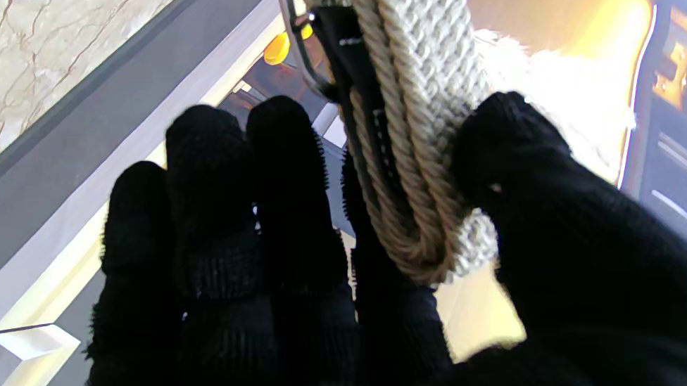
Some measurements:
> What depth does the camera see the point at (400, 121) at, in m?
Approximately 0.093m.
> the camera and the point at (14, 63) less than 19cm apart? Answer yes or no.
No.
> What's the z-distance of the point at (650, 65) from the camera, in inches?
28.4in from the camera.
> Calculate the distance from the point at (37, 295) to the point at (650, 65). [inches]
Roughly 37.9in.
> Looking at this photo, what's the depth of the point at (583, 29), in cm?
About 70.5cm.
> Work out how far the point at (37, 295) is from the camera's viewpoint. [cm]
I'd estimate 31.8cm.
